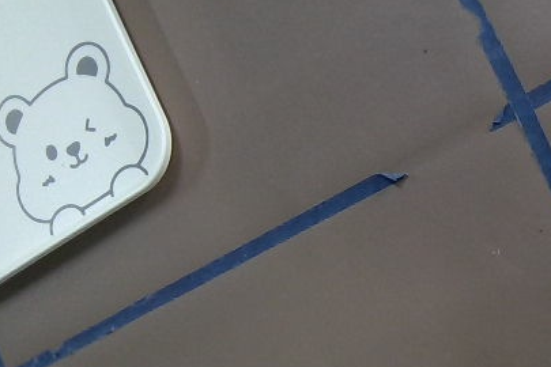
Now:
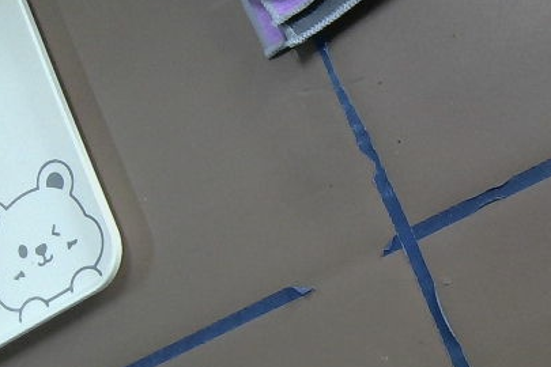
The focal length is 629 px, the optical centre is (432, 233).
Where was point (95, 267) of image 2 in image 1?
[140, 164]
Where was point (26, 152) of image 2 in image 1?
[51, 36]
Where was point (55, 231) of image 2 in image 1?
[89, 126]
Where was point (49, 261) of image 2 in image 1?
[84, 162]
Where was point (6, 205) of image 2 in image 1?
[29, 100]
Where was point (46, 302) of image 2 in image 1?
[82, 209]
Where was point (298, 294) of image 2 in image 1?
[388, 181]
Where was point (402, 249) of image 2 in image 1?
[515, 120]
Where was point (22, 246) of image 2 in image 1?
[50, 147]
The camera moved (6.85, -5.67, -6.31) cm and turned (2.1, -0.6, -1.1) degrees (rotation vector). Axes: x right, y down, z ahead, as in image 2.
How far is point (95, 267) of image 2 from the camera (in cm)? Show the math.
Match in image 1: (140, 164)
Lens distortion: small
Without the rotation = (140, 164) rotated by (-2.1, 0.6, 1.1) degrees = (150, 182)
Disparity in y = 182 - 267 = -85 px
Pixels from centre = 182 - 233 = -51 px
Depth = (focal length * move down - pixels from centre * move ahead) / disparity = (629 * (-5.67) - (-51) * (-6.31)) / (-85) = (-3566.43 - 321.81) / (-85) = -3888.24 / (-85) = 45.7 cm
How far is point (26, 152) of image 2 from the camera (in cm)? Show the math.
Match in image 1: (51, 36)
Lens distortion: small
Without the rotation = (51, 36) rotated by (-2.1, 0.6, 1.1) degrees = (68, 55)
Disparity in y = 55 - 152 = -97 px
Pixels from centre = 55 - 233 = -178 px
Depth = (focal length * move down - pixels from centre * move ahead) / disparity = (629 * (-5.67) - (-178) * (-6.31)) / (-97) = (-3566.43 - 1123.18) / (-97) = -4689.61 / (-97) = 48.3 cm
